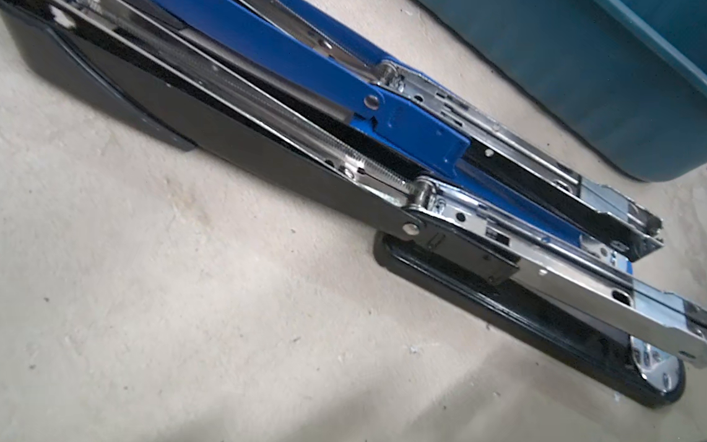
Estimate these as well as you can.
What is the depth value of the surface at (278,186)? In cm, please.
16.4

Of the surface at (190,32) and the surface at (449,329), which is a longer way from the camera?
surface at (190,32)

Which one is farther, camera-wise: the surface at (115,301) or the surface at (647,92)?
surface at (647,92)

